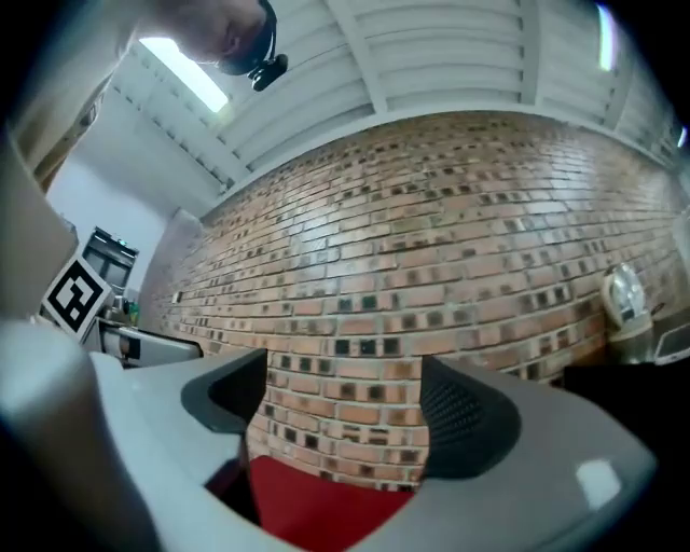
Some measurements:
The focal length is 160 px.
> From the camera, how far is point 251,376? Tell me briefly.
2.3 in or so.
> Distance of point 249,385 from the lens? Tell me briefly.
Close to 2.2 in.
